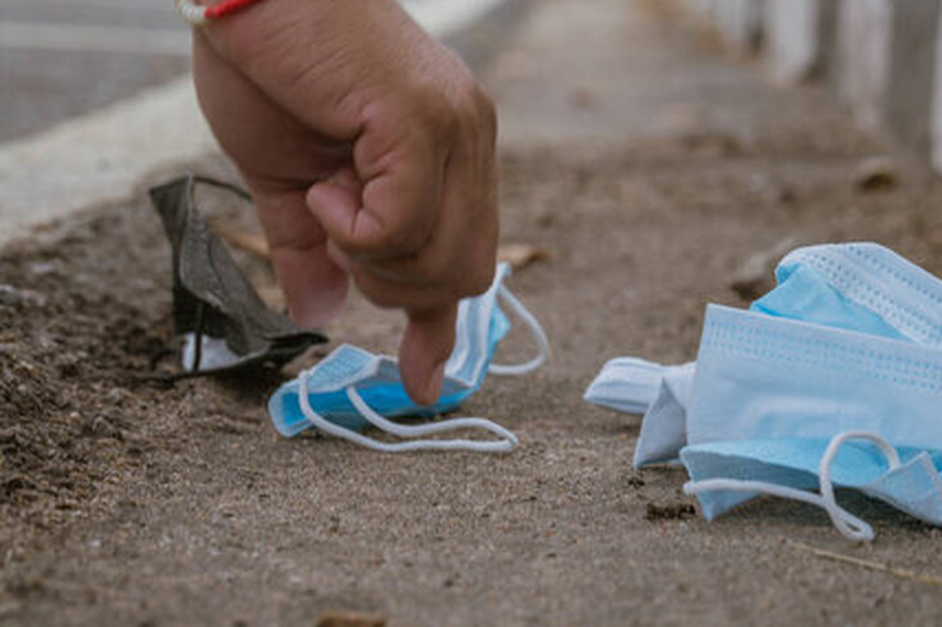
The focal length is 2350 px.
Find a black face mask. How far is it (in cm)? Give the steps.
Position in the image: (218, 293)
Endpoints: (161, 185), (256, 364)
Apparent span = √((256 - 161)² + (364 - 185)²) = 203 px
Physical span ≈ 8.2 cm
Depth = focal length × physical span / apparent span = 2350 × 8.2 / 203 = 94.9 cm
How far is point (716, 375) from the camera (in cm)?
84.8
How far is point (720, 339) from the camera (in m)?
0.848
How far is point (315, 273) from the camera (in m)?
0.833
